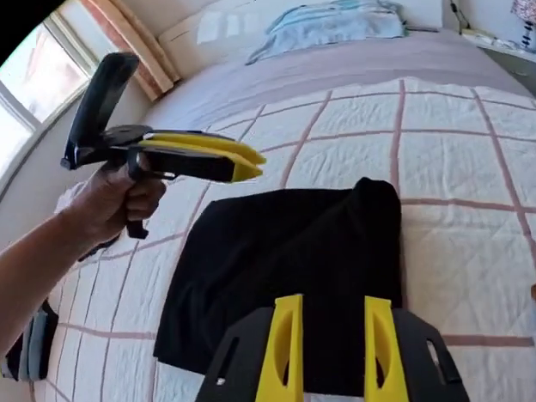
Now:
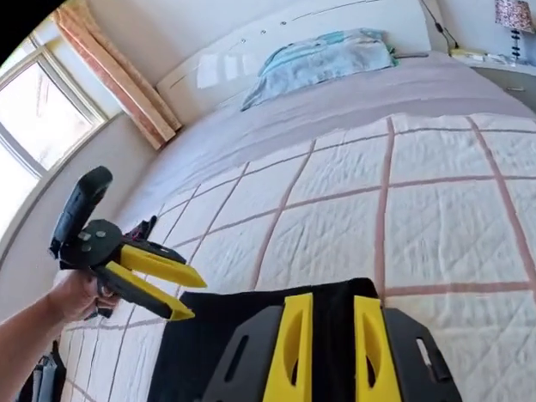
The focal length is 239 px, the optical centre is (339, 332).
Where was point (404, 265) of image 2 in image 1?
[415, 185]
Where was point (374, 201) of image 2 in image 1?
[389, 140]
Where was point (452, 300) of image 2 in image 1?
[454, 209]
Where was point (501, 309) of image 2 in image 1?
[492, 220]
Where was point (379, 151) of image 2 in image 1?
[392, 104]
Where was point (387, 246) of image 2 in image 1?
[401, 171]
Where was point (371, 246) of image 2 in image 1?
[387, 171]
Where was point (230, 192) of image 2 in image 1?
[247, 129]
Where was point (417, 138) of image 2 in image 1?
[426, 99]
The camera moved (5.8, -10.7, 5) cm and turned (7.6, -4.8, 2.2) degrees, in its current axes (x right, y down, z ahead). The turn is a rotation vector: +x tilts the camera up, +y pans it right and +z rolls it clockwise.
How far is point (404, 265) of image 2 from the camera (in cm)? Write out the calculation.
Match in image 1: (415, 185)
Lens distortion: too large to triangulate
Depth: about 29.5 cm
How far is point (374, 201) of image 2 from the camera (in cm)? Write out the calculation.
Match in image 1: (389, 140)
Lens distortion: too large to triangulate
Depth: about 35.5 cm
